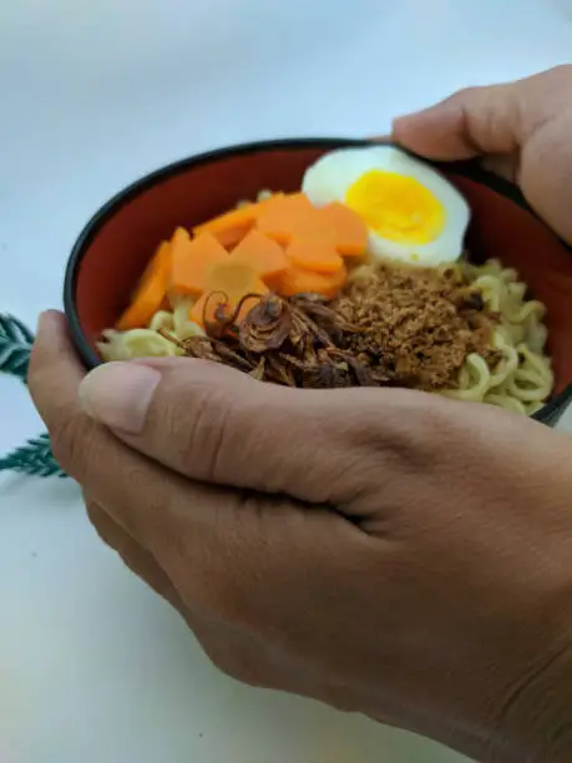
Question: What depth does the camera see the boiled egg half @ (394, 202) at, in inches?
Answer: 15.9 in.

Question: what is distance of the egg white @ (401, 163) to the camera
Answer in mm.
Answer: 407 mm.

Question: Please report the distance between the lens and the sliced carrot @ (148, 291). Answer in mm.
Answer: 387 mm.

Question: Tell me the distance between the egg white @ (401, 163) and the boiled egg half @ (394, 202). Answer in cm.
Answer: 1.2 cm.

